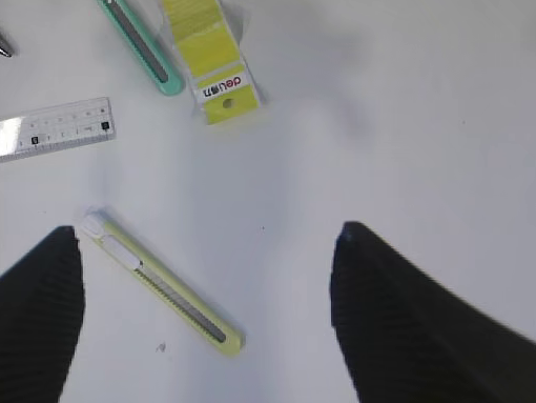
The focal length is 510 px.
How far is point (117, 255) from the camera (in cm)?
33.3
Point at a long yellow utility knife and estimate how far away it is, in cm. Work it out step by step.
Location: (97, 228)
Edges: (85, 217), (240, 349)
Apparent size = sqrt((240 - 85)**2 + (349 - 217)**2) = 204 px
Real size ~ 12.9 cm
Distance from the camera = focal length * real size / apparent size = 510 * 12.9 / 204 = 32.2 cm
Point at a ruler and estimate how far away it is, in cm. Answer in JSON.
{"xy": [81, 123], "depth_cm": 35.4}
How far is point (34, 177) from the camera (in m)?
0.360
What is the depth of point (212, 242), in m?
0.334
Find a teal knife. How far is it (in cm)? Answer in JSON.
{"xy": [158, 66], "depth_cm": 33.9}
